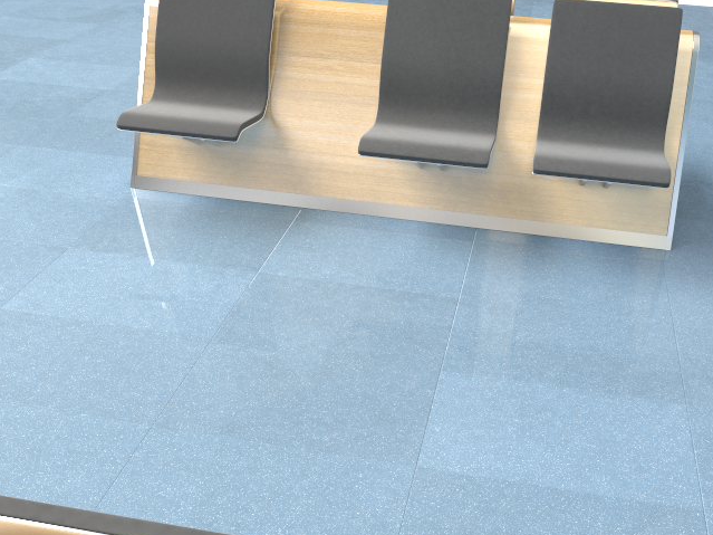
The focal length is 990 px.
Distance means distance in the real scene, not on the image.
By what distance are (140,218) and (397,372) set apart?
1494 millimetres

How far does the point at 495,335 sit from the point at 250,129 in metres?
1.53

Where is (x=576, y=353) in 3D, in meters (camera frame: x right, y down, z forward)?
(0.71, 0.28, 3.17)

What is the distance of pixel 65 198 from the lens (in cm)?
417

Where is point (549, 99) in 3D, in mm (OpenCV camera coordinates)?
(763, -661, 3894)

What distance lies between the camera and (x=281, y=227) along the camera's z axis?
398cm

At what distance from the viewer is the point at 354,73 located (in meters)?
4.08

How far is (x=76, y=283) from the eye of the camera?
349 cm

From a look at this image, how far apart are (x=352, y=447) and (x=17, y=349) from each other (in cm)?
114

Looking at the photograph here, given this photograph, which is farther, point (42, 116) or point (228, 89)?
point (42, 116)

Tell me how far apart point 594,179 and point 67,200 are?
2148 mm

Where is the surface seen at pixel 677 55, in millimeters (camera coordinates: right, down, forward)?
(1256, -829, 3845)

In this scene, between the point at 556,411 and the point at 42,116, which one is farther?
the point at 42,116

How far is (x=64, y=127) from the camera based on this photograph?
4984 millimetres

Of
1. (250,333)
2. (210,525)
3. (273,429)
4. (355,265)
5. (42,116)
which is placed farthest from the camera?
(42,116)

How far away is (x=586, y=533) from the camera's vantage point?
2.41 meters

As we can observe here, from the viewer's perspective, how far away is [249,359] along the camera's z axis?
3074mm

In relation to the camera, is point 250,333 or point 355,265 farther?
point 355,265

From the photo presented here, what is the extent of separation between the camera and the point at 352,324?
3294 mm

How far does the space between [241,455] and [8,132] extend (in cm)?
290

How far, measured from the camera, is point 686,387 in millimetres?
3015

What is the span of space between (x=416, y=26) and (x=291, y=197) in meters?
0.87

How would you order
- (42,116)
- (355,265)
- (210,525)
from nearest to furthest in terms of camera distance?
(210,525)
(355,265)
(42,116)
